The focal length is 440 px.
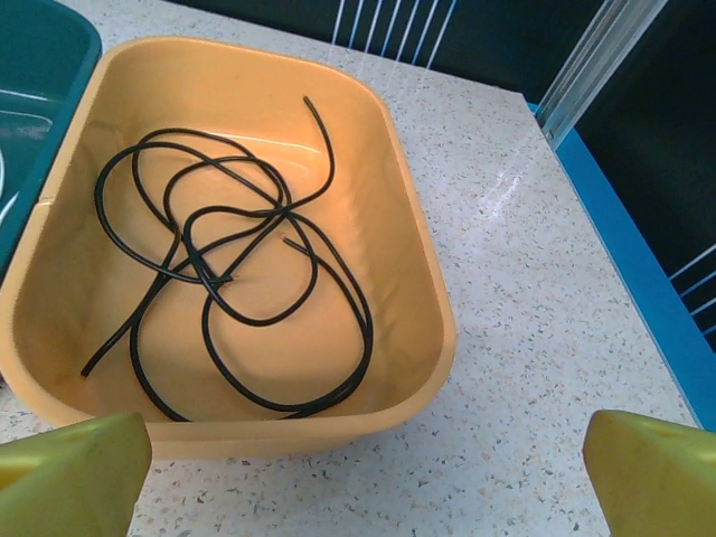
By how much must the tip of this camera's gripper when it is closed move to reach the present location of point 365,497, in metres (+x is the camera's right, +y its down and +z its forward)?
(0.001, 0.065, 0.101)

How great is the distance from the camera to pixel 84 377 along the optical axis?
18.7cm

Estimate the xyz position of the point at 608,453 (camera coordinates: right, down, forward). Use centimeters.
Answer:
(4.9, 3.6, 8.6)

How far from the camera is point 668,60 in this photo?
16.05 inches

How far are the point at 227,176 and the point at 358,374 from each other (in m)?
0.159

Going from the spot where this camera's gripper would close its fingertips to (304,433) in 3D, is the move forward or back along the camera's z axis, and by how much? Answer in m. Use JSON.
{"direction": "forward", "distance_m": 0.049}

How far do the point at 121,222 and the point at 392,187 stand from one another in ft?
0.498

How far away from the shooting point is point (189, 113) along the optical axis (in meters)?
0.292

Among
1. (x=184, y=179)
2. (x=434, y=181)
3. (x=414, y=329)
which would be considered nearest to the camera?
(x=414, y=329)

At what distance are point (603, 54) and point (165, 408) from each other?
0.528 m

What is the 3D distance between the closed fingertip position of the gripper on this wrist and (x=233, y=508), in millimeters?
116

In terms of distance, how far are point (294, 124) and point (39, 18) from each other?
0.156 meters

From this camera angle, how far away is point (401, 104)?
1.376 feet

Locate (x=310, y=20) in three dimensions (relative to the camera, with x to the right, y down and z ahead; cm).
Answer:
(-5.1, -26.0, 44.7)

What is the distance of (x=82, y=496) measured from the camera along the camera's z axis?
74 mm

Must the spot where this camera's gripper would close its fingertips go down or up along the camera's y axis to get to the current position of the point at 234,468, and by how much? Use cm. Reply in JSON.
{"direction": "down", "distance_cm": 4.9}

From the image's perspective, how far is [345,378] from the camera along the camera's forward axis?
223 millimetres

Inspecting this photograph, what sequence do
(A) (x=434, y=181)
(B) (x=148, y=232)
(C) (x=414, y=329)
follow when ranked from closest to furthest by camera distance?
(C) (x=414, y=329)
(B) (x=148, y=232)
(A) (x=434, y=181)

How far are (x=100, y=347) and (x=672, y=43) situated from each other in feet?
1.718

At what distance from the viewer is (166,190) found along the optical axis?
26.4 centimetres

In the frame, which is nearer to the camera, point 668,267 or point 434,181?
point 434,181

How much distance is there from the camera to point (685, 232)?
0.371m

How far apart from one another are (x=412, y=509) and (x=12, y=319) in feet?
0.564

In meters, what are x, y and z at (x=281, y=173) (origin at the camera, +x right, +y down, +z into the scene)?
(-0.054, -0.069, 0.305)

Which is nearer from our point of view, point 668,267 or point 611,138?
point 668,267

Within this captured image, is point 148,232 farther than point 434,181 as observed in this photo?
No

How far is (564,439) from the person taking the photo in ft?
0.789
